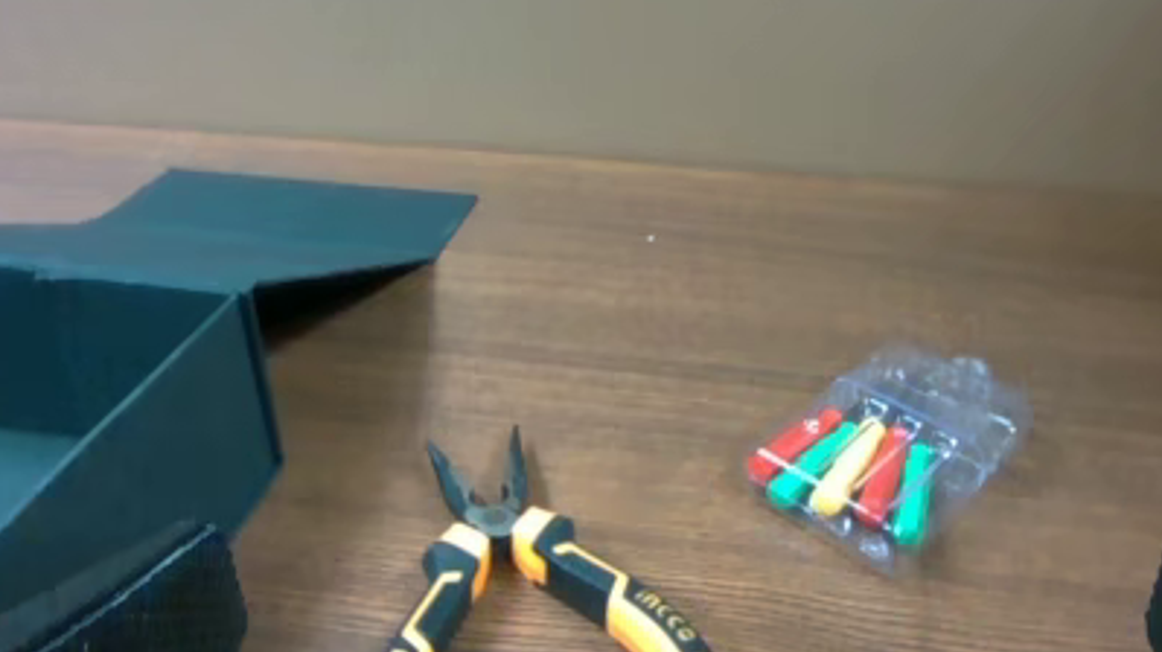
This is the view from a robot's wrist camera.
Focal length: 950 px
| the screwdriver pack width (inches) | 2.8 |
